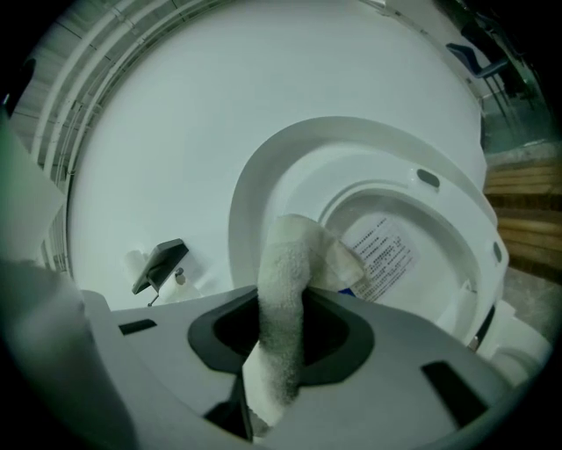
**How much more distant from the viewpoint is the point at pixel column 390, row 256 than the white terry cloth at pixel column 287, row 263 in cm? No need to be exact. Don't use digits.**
seven centimetres

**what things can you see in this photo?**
a gripper, a fuzzy white cloth, a large white rounded fixture with a printed label, and a dark chair in the background.

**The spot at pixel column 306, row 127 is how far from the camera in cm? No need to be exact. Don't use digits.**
seventeen centimetres

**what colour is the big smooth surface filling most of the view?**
plain white

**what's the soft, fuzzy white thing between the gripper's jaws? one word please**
cloth

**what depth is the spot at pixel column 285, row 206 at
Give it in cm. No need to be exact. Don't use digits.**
nineteen centimetres

